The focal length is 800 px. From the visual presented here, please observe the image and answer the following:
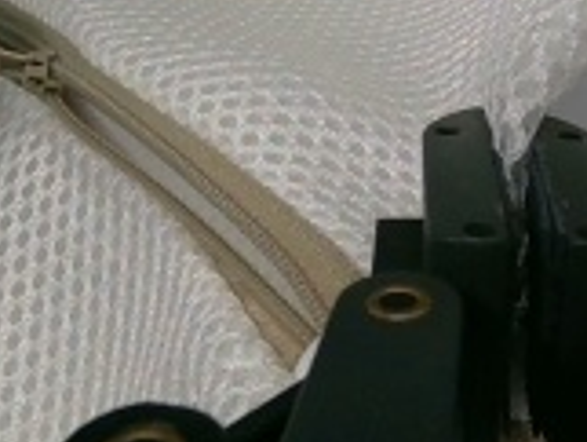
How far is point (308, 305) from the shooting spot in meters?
0.10

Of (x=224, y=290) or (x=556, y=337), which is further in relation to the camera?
(x=224, y=290)

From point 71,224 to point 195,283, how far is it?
2.8 centimetres

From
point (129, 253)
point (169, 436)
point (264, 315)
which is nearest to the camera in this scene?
point (169, 436)

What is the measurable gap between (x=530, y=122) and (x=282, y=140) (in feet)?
0.12

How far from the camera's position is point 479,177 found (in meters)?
0.09

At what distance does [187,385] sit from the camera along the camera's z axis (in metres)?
0.11

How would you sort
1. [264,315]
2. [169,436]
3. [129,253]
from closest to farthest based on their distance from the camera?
1. [169,436]
2. [264,315]
3. [129,253]

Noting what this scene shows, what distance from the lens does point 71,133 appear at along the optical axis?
0.466 ft

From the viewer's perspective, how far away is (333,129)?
0.12 metres

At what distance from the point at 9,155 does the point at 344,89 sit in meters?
0.06

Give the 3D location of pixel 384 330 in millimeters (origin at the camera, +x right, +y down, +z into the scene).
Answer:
(8, 9, 68)

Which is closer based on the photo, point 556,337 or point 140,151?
point 556,337

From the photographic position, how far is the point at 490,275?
7.6 centimetres

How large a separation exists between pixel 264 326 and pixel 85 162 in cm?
5.1

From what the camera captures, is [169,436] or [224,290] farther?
[224,290]

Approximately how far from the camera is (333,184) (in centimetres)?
11.0

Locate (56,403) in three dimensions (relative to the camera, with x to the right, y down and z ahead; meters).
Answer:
(-0.032, 0.025, 0.120)

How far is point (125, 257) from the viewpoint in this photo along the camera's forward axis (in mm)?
125

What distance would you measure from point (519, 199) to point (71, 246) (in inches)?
2.79

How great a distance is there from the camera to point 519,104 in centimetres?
10.8

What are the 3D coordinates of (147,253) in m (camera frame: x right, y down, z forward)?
(-0.021, 0.005, 0.124)

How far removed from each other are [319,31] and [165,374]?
0.09m
